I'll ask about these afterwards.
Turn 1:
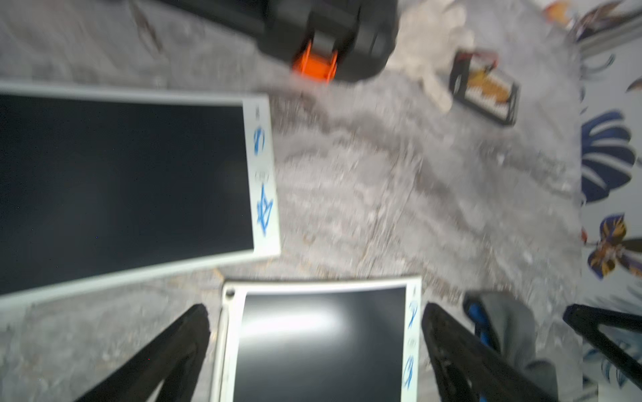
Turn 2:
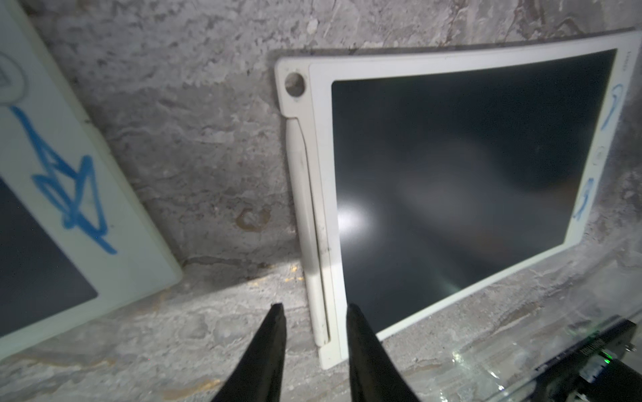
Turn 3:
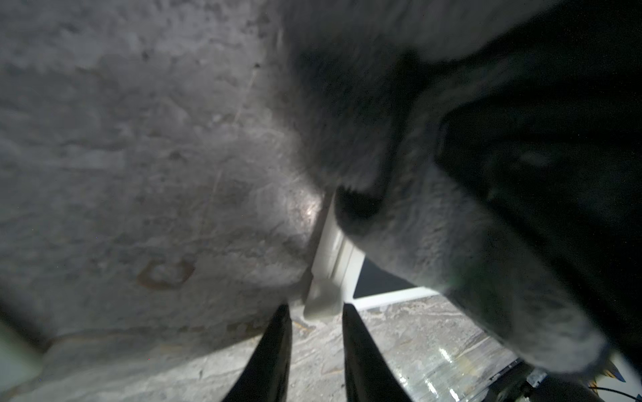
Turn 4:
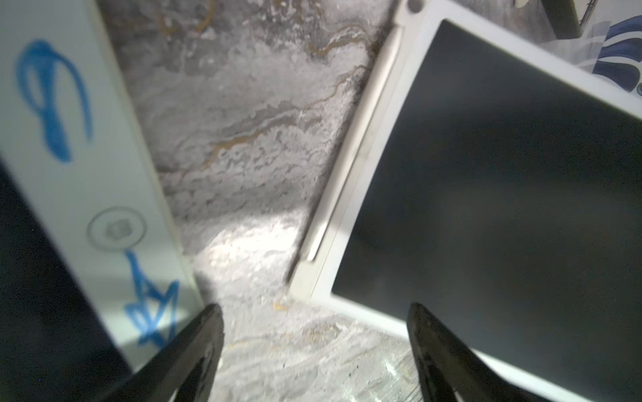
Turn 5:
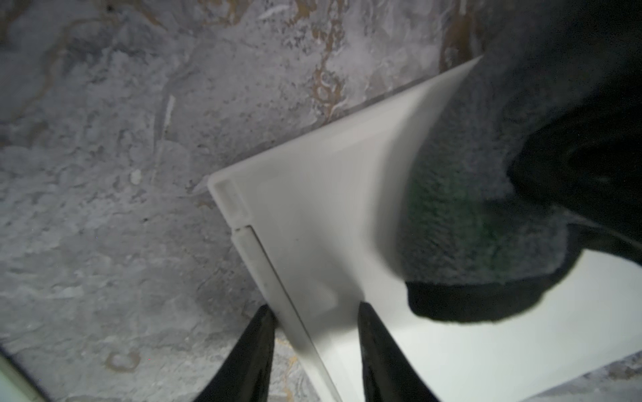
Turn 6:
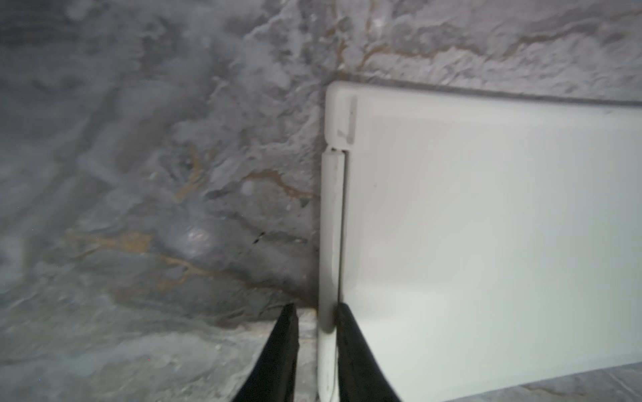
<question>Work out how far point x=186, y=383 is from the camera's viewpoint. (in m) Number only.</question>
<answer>0.101</answer>
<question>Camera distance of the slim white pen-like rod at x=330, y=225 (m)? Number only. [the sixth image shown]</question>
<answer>0.091</answer>
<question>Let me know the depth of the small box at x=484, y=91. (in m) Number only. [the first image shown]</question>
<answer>0.376</answer>
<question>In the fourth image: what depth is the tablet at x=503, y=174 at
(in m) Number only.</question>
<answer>0.120</answer>
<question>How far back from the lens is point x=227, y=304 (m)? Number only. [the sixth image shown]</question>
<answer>0.093</answer>
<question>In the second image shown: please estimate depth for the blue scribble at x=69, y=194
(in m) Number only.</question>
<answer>0.075</answer>
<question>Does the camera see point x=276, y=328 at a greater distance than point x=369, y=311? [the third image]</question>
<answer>no</answer>
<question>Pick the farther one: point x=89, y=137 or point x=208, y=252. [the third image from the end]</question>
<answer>point x=208, y=252</answer>
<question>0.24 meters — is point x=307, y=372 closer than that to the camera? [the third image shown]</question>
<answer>yes</answer>
